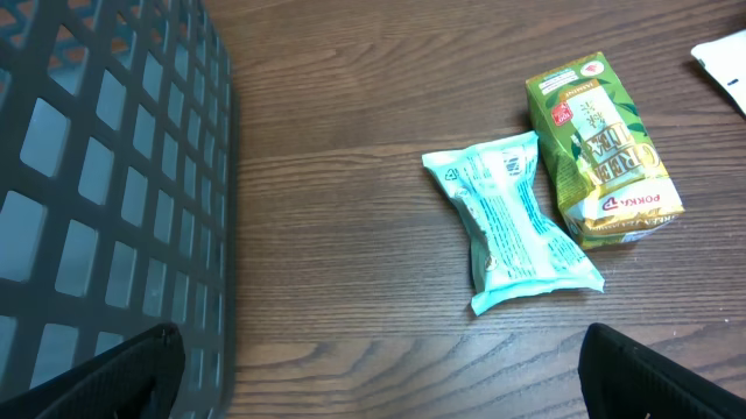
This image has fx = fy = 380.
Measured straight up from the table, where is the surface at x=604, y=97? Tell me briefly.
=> It's 5.8 cm up.
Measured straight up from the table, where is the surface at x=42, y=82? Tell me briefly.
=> It's 19.8 cm up.
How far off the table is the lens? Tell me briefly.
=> The camera is at 27.9 cm.
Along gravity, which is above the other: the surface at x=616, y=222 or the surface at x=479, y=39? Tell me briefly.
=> The surface at x=616, y=222 is higher.
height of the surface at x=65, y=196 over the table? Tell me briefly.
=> Its height is 17.9 cm.
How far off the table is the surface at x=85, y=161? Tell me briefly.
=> Its height is 17.4 cm.
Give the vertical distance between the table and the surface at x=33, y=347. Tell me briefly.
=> It's 17.7 cm up.
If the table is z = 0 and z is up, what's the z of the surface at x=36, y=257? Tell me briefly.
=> It's 18.4 cm up.
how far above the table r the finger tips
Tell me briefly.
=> I'd estimate 18.0 cm.
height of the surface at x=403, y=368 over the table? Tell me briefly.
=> Its height is 0.0 cm.
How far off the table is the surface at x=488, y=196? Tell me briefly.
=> It's 3.2 cm up.
